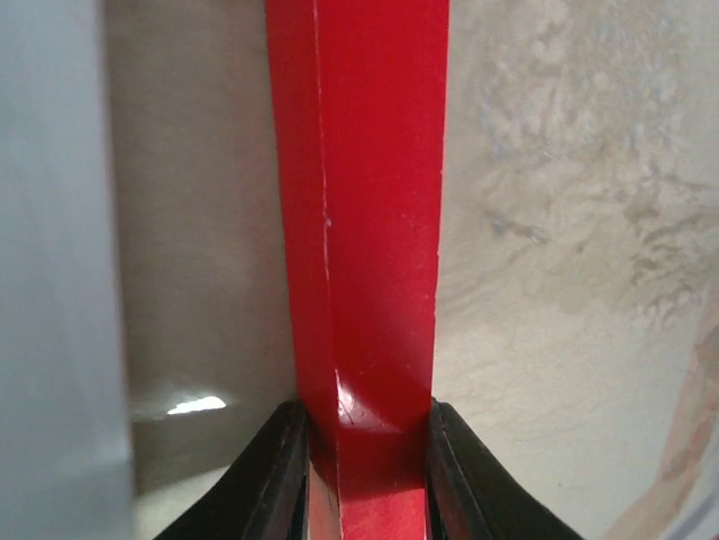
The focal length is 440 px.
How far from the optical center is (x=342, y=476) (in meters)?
0.078

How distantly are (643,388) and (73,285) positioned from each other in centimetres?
22.1

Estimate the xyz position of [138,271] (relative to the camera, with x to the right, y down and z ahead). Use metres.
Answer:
(-0.036, 0.000, 0.070)

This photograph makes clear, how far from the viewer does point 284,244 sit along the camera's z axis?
0.082 m

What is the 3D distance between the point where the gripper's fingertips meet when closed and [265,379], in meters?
0.025

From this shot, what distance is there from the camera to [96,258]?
2.55 inches

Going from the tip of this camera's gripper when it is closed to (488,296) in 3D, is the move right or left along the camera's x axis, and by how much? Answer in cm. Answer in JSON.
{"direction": "right", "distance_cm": 3.3}

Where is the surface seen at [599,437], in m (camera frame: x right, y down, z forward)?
(0.103, 0.071, 0.188)

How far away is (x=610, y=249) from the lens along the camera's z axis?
0.145 m

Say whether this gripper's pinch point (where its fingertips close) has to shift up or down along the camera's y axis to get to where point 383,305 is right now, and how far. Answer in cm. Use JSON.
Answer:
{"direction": "up", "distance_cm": 2.8}

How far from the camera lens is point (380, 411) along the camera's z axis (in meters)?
0.078

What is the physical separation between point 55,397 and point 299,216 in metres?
0.047

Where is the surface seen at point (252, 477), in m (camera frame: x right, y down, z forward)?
(-0.015, 0.029, 0.061)

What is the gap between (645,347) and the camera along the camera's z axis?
0.184 meters

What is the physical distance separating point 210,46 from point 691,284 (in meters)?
0.211

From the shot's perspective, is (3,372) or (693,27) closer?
(3,372)

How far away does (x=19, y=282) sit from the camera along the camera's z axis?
0.060 meters

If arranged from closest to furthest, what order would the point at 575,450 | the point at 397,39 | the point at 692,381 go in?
the point at 397,39
the point at 575,450
the point at 692,381

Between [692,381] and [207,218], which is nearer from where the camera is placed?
[207,218]

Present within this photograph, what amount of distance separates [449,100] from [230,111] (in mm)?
47

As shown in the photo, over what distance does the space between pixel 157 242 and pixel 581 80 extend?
10.8 centimetres

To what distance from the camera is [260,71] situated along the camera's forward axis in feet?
0.232

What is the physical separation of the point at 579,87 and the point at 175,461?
0.421 feet

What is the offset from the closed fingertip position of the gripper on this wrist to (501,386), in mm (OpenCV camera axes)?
(42, 2, 40)

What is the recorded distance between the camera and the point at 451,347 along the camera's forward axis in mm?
117

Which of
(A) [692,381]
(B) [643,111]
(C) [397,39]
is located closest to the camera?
(C) [397,39]

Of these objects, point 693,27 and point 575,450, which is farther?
point 575,450
